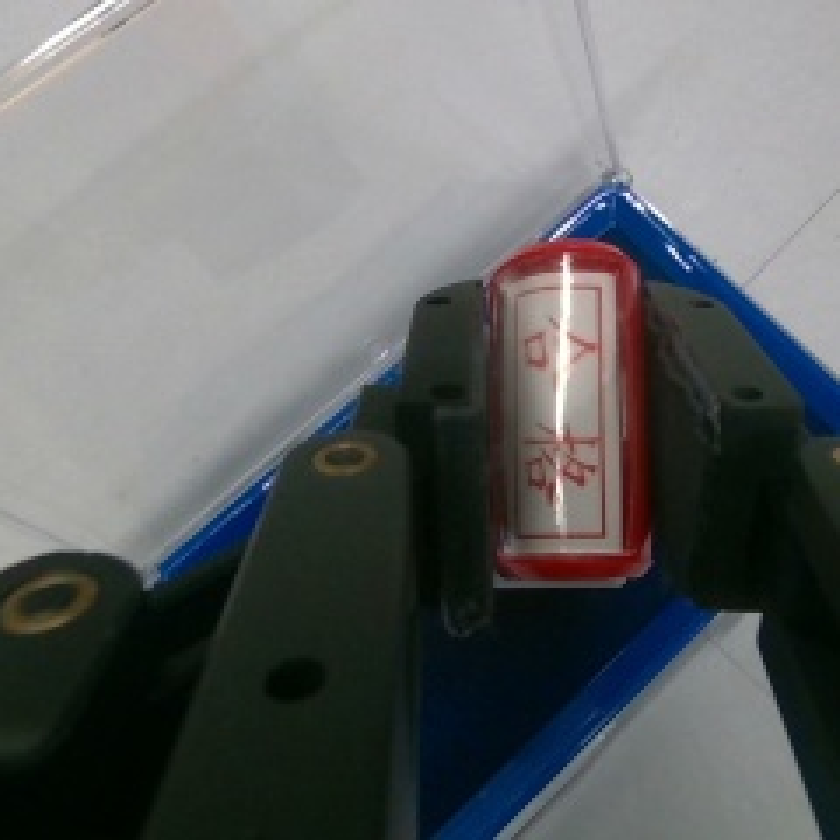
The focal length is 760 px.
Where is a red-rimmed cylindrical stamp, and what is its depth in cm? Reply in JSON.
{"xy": [568, 498], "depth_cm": 10.2}
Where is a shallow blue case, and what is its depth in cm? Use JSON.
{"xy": [530, 684], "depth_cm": 14.8}
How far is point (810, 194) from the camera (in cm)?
18.7
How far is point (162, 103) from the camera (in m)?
0.20
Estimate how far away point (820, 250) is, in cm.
18.3
